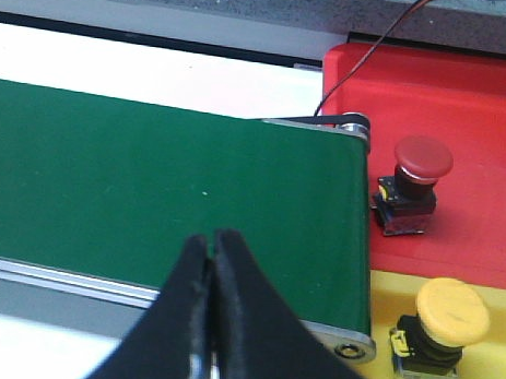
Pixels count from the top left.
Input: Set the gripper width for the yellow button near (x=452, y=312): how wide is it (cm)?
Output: Approximately 3.6cm
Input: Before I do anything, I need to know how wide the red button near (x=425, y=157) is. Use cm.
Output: Approximately 3.7cm
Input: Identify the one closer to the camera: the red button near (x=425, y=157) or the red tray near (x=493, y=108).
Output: The red button
